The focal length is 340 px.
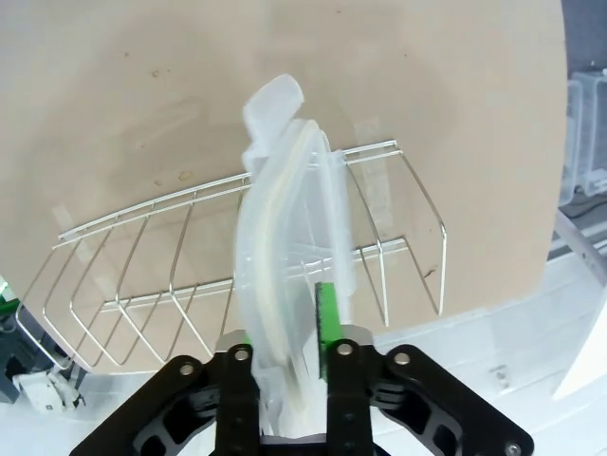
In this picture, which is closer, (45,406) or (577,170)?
(577,170)

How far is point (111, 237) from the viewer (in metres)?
0.272

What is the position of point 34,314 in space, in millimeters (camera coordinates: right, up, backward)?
(-349, -103, -331)

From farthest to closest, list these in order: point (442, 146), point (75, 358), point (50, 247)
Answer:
1. point (75, 358)
2. point (50, 247)
3. point (442, 146)

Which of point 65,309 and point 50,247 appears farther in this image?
point 65,309

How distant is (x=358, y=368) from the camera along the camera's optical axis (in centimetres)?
9.5

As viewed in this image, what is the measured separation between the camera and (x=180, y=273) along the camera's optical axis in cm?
29.2

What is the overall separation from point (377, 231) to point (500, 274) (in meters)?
0.137

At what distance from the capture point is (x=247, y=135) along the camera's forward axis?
0.227m

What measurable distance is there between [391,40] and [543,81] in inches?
4.81

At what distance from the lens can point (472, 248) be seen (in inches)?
10.78

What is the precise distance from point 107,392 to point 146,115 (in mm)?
1676

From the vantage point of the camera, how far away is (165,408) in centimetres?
8.3

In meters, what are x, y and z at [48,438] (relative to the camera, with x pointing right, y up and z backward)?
(-1.393, -1.098, -1.219)

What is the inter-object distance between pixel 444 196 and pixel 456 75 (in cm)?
9.1

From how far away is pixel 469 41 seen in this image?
0.185 m

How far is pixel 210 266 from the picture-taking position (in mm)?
287

